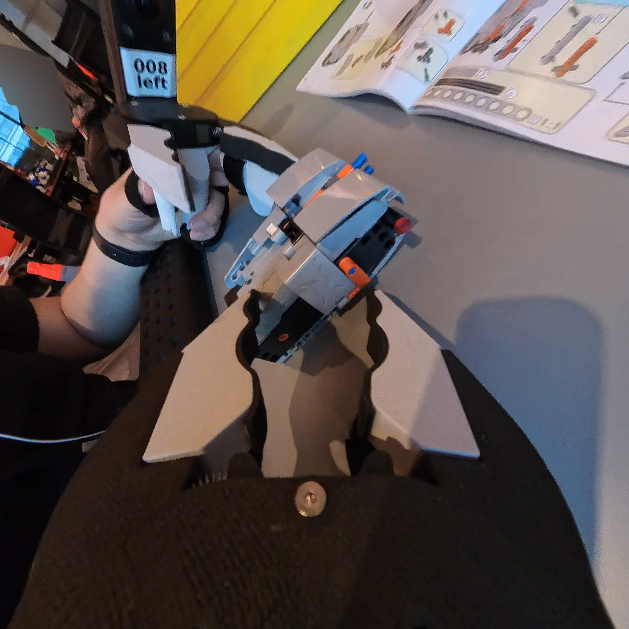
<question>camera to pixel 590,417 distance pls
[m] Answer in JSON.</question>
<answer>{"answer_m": 0.093}</answer>
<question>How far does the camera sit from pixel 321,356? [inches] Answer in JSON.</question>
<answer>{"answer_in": 6.5}</answer>
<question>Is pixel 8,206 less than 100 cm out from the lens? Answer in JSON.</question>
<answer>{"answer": false}</answer>
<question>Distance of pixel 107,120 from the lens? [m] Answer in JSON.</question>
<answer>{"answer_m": 0.187}</answer>
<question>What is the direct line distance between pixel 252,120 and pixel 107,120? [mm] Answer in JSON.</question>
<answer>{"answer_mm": 204}</answer>
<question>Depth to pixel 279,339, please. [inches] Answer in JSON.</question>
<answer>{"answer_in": 6.1}</answer>
